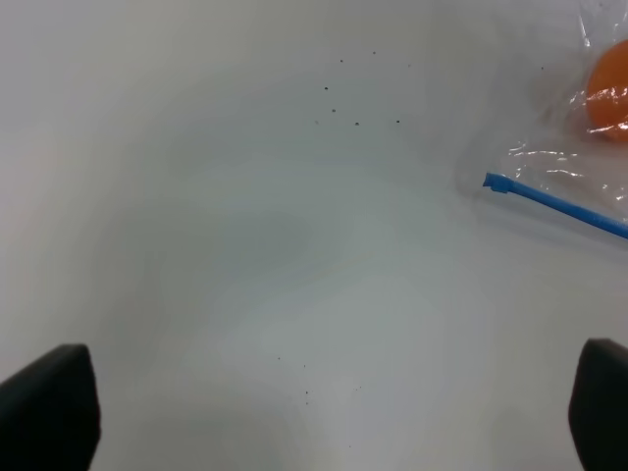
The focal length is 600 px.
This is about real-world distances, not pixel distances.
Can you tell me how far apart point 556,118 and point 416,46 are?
0.435ft

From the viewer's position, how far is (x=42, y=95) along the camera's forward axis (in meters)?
0.49

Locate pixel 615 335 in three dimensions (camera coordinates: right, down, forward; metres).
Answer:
(0.191, 0.065, 0.381)

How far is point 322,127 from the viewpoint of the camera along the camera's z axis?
474 mm

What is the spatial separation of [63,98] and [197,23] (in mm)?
136

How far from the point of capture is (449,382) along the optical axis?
0.37 meters

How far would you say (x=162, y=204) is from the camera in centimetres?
43.7

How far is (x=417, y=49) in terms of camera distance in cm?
51.9

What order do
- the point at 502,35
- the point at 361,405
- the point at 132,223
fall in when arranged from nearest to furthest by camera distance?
the point at 361,405
the point at 132,223
the point at 502,35

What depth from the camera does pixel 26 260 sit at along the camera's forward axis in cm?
41.4

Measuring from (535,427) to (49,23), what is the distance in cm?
51.2

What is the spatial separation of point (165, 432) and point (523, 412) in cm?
21.1

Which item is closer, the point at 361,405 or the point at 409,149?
the point at 361,405

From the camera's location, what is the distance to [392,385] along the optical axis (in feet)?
1.20

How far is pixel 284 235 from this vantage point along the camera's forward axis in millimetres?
422

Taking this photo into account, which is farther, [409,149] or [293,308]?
[409,149]

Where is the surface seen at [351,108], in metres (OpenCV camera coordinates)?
(0.032, -0.100, 0.485)

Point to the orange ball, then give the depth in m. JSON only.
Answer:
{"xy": [608, 88], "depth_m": 0.488}
